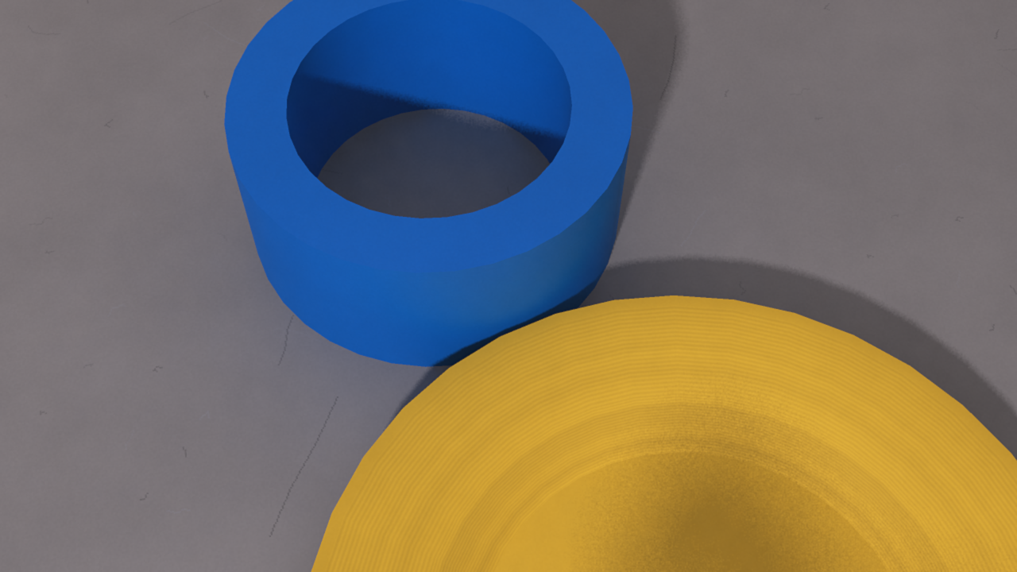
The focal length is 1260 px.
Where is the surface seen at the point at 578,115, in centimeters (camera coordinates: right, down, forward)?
(1.9, -4.5, 33.4)

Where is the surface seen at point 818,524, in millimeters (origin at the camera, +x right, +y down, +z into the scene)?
(79, 61, 320)

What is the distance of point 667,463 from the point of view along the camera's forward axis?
1.078 ft

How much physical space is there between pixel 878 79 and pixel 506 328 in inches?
6.18

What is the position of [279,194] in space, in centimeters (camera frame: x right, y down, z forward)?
(-5.8, -2.3, 31.9)

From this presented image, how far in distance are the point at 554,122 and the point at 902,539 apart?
0.490 feet

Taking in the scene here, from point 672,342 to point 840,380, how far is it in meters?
0.045

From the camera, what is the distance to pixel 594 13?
1.376 ft

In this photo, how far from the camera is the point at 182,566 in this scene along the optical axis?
1.040 ft

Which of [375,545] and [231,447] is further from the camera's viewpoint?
[231,447]

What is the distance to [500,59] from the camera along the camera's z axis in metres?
0.370

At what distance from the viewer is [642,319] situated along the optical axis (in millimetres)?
339

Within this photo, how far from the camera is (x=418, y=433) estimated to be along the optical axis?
320 millimetres

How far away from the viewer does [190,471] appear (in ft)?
1.085

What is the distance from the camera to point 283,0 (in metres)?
0.421

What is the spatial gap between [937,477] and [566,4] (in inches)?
6.36

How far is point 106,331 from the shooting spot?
0.353 metres

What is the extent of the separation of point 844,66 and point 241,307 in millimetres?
206

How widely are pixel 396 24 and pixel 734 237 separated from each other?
117 millimetres
